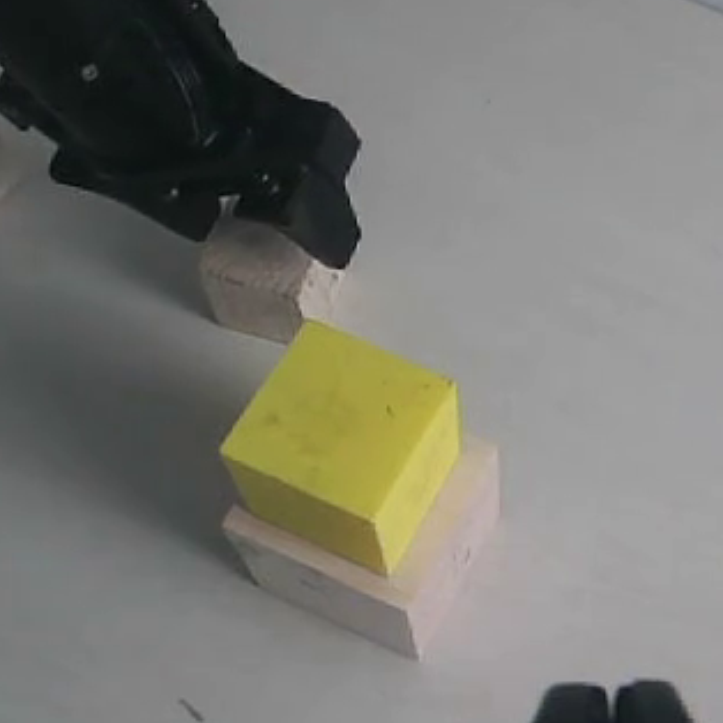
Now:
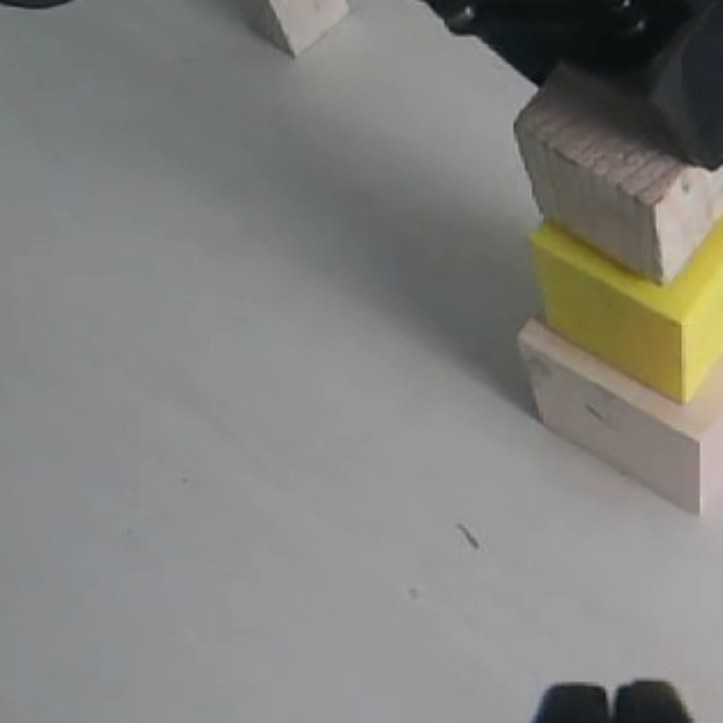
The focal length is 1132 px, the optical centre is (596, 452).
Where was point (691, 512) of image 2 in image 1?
[411, 659]
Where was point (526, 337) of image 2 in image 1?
[230, 524]
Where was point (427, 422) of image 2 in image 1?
[139, 598]
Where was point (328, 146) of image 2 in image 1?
[11, 318]
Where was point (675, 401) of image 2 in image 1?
[380, 574]
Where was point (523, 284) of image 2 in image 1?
hidden
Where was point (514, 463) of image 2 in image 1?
[233, 631]
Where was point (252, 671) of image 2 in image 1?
out of view
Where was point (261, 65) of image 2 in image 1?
out of view
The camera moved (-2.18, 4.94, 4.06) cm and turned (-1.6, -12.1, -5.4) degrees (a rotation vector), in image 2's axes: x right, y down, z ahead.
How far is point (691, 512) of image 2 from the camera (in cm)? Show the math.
Same point in image 1: (411, 659)
Lens distortion: small
Corrected for the turn = (411, 659) rotated by (1.6, 12.1, 5.4) degrees = (635, 617)
Disparity in y = 617 - 512 = 105 px
Pixels from centre = 617 - 452 = 165 px
Depth = (focal length × move down - pixels from centre × move ahead) / disparity = (1132 × 4.94 - 165 × 4.06) / 105 = (5592.08 - 669.9) / 105 = 4922.18 / 105 = 46.9 cm
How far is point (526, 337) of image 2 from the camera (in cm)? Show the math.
Same point in image 1: (230, 524)
Lens distortion: small
Corrected for the turn = (230, 524) rotated by (1.6, 12.1, 5.4) degrees = (477, 468)
Disparity in y = 468 - 337 = 131 px
Pixels from centre = 468 - 452 = 16 px
Depth = (focal length × move down - pixels from centre × move ahead) / disparity = (1132 × 4.94 - 16 × 4.06) / 131 = (5592.08 - 64.96) / 131 = 5527.12 / 131 = 42.2 cm
